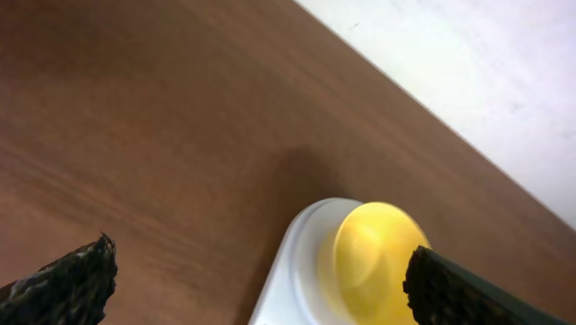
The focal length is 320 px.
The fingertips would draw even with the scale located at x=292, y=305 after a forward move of 128 mm.
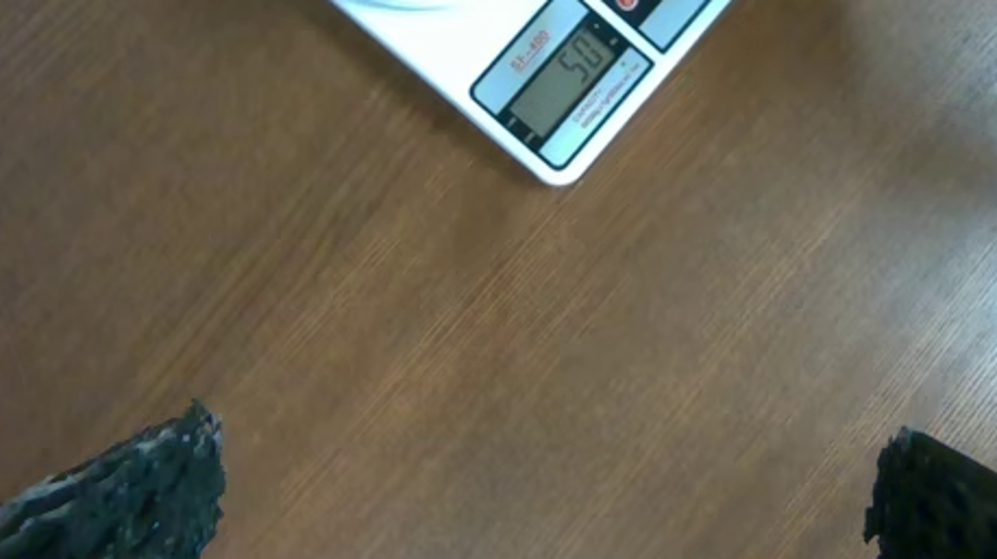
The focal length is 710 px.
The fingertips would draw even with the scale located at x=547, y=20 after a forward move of 255 mm.
